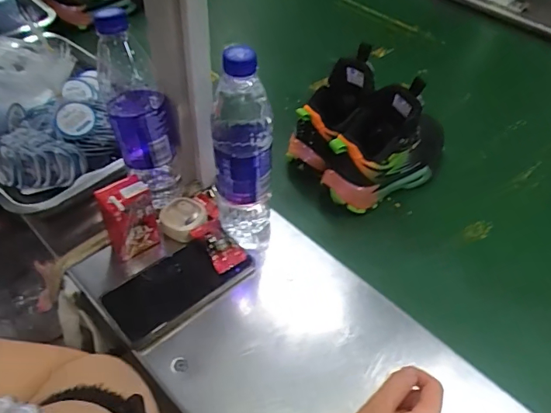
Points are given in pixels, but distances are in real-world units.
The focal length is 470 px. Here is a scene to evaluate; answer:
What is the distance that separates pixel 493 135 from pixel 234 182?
1.638 ft

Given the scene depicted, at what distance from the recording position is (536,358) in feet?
1.824

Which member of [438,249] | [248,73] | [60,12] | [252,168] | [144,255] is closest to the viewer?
[248,73]

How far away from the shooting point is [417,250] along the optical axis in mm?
612

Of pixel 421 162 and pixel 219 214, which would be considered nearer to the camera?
pixel 219 214

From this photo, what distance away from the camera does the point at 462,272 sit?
1.968 feet

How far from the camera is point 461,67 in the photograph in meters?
0.983

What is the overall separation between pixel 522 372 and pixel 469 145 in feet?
1.155

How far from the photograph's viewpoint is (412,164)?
2.094 feet

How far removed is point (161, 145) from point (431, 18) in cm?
76.7

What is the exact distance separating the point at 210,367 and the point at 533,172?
0.544 metres

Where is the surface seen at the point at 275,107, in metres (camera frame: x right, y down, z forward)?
(0.001, -0.165, 0.788)

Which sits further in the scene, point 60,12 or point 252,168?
point 60,12

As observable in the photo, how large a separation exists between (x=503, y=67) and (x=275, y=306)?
70.2 cm

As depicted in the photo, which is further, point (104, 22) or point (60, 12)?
point (60, 12)

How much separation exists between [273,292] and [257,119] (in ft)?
0.659

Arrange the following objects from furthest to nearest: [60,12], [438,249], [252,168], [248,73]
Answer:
[60,12]
[438,249]
[252,168]
[248,73]

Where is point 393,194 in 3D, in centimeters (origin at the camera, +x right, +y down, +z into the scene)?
(16.5, -1.7, 66.3)

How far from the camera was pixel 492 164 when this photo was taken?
729 millimetres

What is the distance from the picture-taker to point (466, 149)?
0.745 metres

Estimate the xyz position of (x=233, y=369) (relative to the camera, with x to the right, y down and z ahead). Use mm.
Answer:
(-49, 189, 546)

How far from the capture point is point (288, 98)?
0.781 meters

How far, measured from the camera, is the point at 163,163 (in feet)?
1.796
